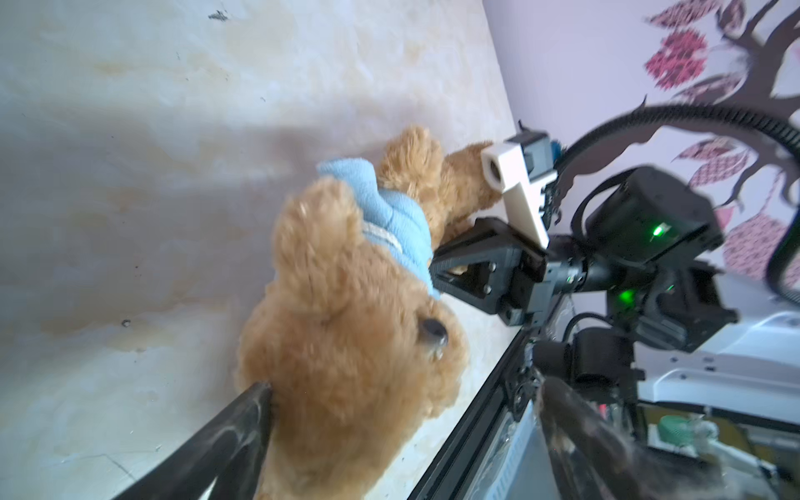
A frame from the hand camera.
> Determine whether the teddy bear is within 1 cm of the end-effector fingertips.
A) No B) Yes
A) No
